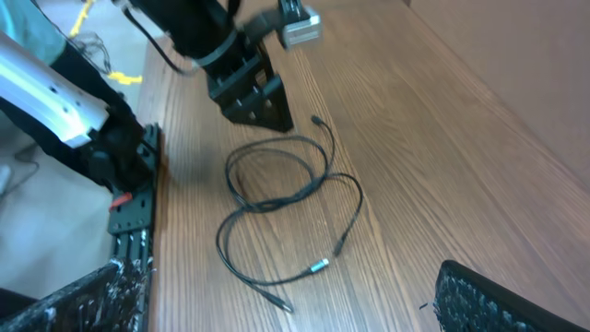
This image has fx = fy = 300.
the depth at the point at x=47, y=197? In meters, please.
1.671

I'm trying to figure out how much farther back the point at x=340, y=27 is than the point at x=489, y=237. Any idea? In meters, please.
0.415

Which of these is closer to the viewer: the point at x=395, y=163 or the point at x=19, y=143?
point at x=395, y=163

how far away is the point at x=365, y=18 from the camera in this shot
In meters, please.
0.908

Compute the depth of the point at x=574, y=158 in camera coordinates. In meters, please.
0.529

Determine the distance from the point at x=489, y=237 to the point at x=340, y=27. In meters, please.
0.688

